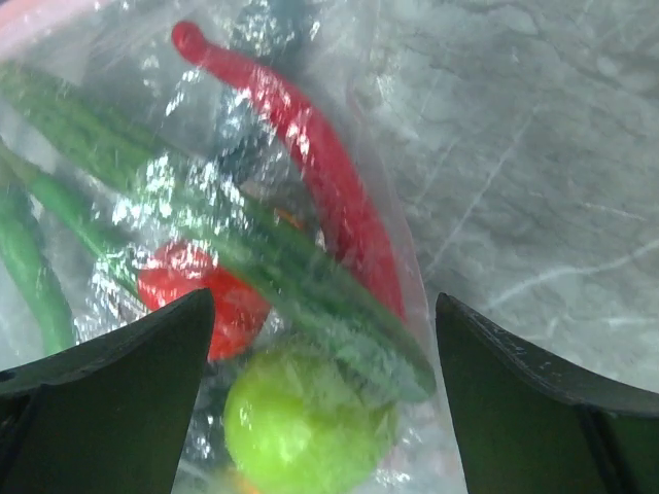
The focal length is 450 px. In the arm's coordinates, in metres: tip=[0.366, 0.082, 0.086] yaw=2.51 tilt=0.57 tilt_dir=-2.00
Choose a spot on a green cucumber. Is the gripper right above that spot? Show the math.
Green cucumber: at (266, 252)
Spot straight below the gripper: (337, 268)
Error right in the image: about -0.028 m
Error up in the image: about 0.007 m
Image right, in the arm's axes = (cos(yaw), sin(yaw)) = (cos(2.51), sin(2.51)) = (-0.807, 0.590)
Image up, in the arm's axes = (-sin(yaw), cos(yaw)) = (-0.590, -0.807)
Move = error right * image right + error up * image up = -0.028 * (-0.807, 0.590) + 0.007 * (-0.590, -0.807) = (0.018, -0.022) m
Goal = tip + move = (0.366, 0.082) + (0.018, -0.022) = (0.384, 0.060) m
Length of the move = sqrt(0.018^2 + (-0.022)^2) = 0.028 m
Lined up (within 0.02 m)? 0.028 >= 0.02, so no
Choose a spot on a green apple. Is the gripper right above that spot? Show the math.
Green apple: at (309, 431)
Spot straight below the gripper: (337, 268)
Error right in the image: about -0.008 m
Error up in the image: about -0.063 m
Image right, in the arm's axes = (cos(yaw), sin(yaw)) = (cos(2.51), sin(2.51)) = (-0.807, 0.590)
Image up, in the arm's axes = (-sin(yaw), cos(yaw)) = (-0.590, -0.807)
Move = error right * image right + error up * image up = -0.008 * (-0.807, 0.590) + (-0.063) * (-0.590, -0.807) = (0.044, 0.046) m
Goal = tip + move = (0.366, 0.082) + (0.044, 0.046) = (0.410, 0.128) m
Length of the move = sqrt(0.044^2 + 0.046^2) = 0.064 m
Lined up (within 0.02 m)? 0.064 >= 0.02, so no
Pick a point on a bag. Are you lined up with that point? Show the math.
Bag: at (145, 164)
Spot straight below the gripper: (337, 268)
Error right in the image: about -0.082 m
Error up in the image: about 0.039 m
Image right, in the arm's axes = (cos(yaw), sin(yaw)) = (cos(2.51), sin(2.51)) = (-0.807, 0.590)
Image up, in the arm's axes = (-sin(yaw), cos(yaw)) = (-0.590, -0.807)
Move = error right * image right + error up * image up = -0.082 * (-0.807, 0.590) + 0.039 * (-0.590, -0.807) = (0.043, -0.080) m
Goal = tip + move = (0.366, 0.082) + (0.043, -0.080) = (0.409, 0.002) m
Length of the move = sqrt(0.043^2 + (-0.080)^2) = 0.091 m
Lined up (within 0.02 m)? 0.091 >= 0.02, so no
